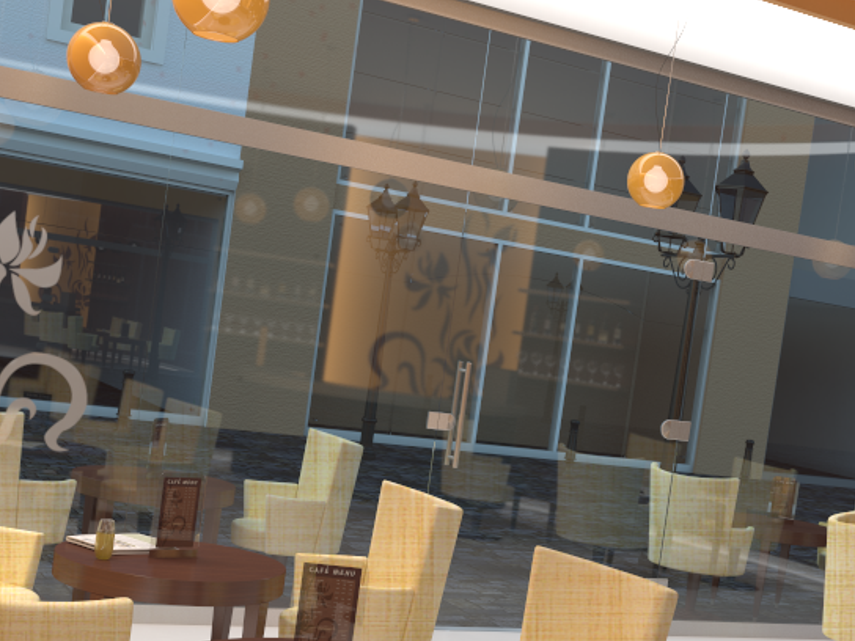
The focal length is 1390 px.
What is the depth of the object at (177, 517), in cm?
542.5
